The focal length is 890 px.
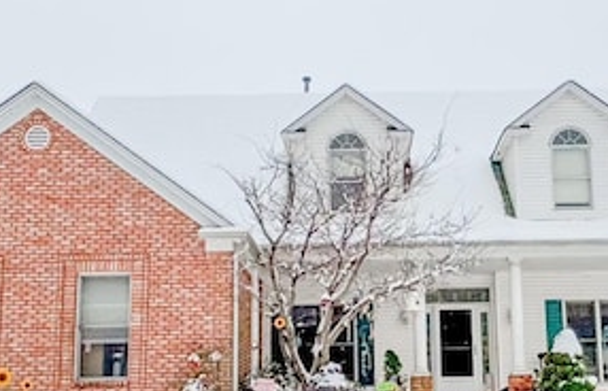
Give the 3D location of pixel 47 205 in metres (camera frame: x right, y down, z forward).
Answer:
(-4.14, 0.15, 14.84)

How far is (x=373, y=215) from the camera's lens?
47.9 feet

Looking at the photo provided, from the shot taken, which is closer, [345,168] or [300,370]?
[300,370]

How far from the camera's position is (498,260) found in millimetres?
16814

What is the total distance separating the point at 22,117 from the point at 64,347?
3.81 metres

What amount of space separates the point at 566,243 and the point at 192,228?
6.72m

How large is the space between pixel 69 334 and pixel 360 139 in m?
6.55

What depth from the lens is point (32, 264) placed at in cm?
1475

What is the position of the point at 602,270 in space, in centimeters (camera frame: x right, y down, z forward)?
(601, 152, 1761)

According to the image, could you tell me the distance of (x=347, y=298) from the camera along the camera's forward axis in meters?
15.4

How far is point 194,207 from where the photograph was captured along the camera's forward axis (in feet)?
47.7

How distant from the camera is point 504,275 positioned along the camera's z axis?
1745cm

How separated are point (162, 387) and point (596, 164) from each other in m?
9.22

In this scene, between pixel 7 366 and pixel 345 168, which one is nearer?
pixel 7 366

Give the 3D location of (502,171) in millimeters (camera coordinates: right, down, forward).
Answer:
(4174, -516, 18525)

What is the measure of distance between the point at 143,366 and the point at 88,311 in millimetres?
1357

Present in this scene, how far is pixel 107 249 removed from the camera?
1468 centimetres

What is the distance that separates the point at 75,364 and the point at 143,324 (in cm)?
128

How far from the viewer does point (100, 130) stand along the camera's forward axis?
1479 cm

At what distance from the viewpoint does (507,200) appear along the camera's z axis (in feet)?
58.2
